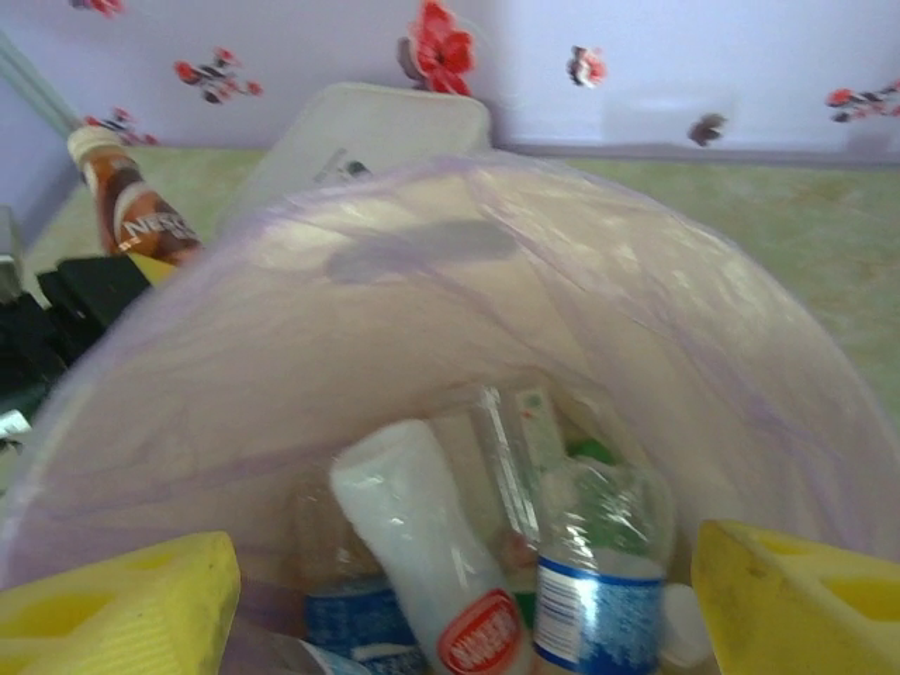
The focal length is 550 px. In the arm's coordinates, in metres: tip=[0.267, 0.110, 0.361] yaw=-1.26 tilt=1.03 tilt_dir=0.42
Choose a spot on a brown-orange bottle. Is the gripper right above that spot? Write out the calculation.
Brown-orange bottle: at (138, 224)
Going straight down, the gripper lands at: (540, 640)
Error right in the image ≈ -0.230 m
Error up in the image ≈ 0.238 m
Image right, in the arm's axes = (cos(yaw), sin(yaw)) = (cos(-1.26), sin(-1.26)) = (0.306, -0.952)
Image up, in the arm's axes = (-sin(yaw), cos(yaw)) = (0.952, 0.306)
Move = error right * image right + error up * image up = -0.230 * (0.306, -0.952) + 0.238 * (0.952, 0.306) = (0.156, 0.292) m
New position = tip + move = (0.267, 0.110) + (0.156, 0.292) = (0.423, 0.402) m
Length of the move = sqrt(0.156^2 + 0.292^2) = 0.331 m
Lined up (within 0.02 m)? 0.331 >= 0.02, so no
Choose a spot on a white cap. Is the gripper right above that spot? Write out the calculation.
White cap: at (86, 139)
Going straight down, the gripper lands at: (540, 640)
Error right in the image ≈ -0.273 m
Error up in the image ≈ 0.301 m
Image right, in the arm's axes = (cos(yaw), sin(yaw)) = (cos(-1.26), sin(-1.26)) = (0.306, -0.952)
Image up, in the arm's axes = (-sin(yaw), cos(yaw)) = (0.952, 0.306)
Move = error right * image right + error up * image up = -0.273 * (0.306, -0.952) + 0.301 * (0.952, 0.306) = (0.203, 0.352) m
New position = tip + move = (0.267, 0.110) + (0.203, 0.352) = (0.470, 0.462) m
Length of the move = sqrt(0.203^2 + 0.352^2) = 0.406 m
Lined up (within 0.02 m)? 0.406 >= 0.02, so no
